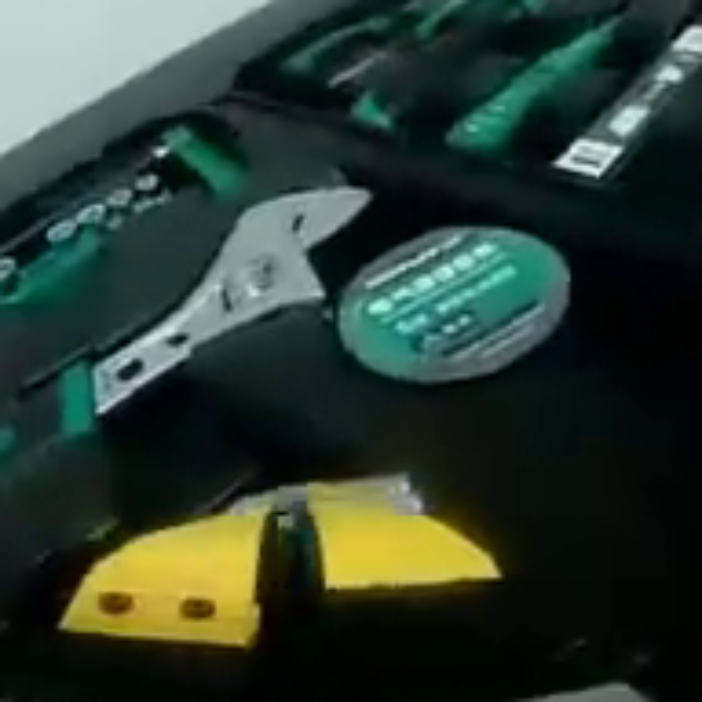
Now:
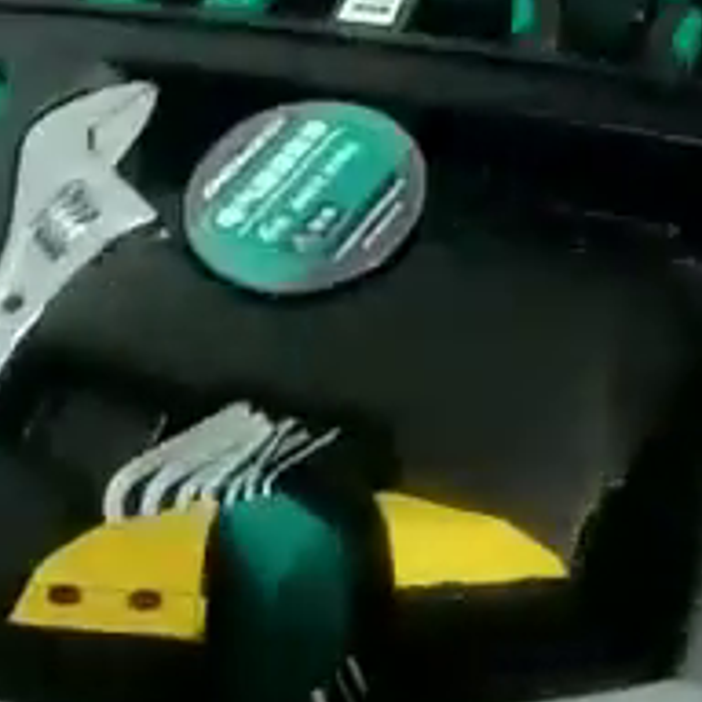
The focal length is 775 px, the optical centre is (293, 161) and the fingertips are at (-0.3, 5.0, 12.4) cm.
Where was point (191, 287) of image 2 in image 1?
[324, 356]
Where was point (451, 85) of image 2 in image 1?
[626, 233]
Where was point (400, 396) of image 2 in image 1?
[462, 479]
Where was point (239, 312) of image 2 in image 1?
[353, 385]
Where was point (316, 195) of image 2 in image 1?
[460, 304]
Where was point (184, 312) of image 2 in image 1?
[309, 375]
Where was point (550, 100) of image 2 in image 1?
out of view
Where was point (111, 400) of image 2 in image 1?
[214, 430]
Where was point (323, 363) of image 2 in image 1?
[406, 440]
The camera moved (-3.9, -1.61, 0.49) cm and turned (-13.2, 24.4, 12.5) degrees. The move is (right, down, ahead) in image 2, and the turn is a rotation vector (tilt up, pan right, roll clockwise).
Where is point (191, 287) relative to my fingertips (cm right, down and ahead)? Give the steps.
Match in image 1: (324, 356)
Lens distortion: small
With the camera's turn undone = (324, 356) rotated by (13.2, -24.4, -12.5) degrees = (9, 205)
Parallax in x = 9 - 191 = -182 px
Pixels from centre = 9 - 293 = -284 px
Depth = (focal length × move right - pixels from centre × move ahead) / parallax = (775 × (-3.9) - (-284) × 0.49) / (-182) = (-3022.5 - (-139.16)) / (-182) = -2883.34 / (-182) = 15.8 cm
Right of the camera = (x - centre x) × depth / focal length = (191 - 293) × 15.8 / 775 = -2.1 cm
Down from the camera = (y - centre y) × depth / focal length = (287 - 161) × 15.8 / 775 = 2.6 cm
Offset = (right, down, depth) - fingertips = (-2.1, 2.6, 15.8) - (-0.3, 5.0, 12.4) = (-1.8, -2.4, 3.4) cm
Would the fingertips close on that exact spot? no
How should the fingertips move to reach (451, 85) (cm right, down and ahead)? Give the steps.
Match in image 1: (626, 233)
Lens distortion: too large to triangulate
Depth by eye ≈ 18.4 cm
Right of the camera = (x - centre x) × depth / focal length = (451 - 293) × 18.4 / 775 = 3.8 cm
Down from the camera = (y - centre y) × depth / focal length = (85 - 161) × 18.4 / 775 = -1.8 cm
Offset = (right, down, depth) - fingertips = (3.8, -1.8, 18.4) - (-0.3, 5.0, 12.4) = (4.1, -6.8, 6.0) cm
Would the fingertips close on that exact spot? no
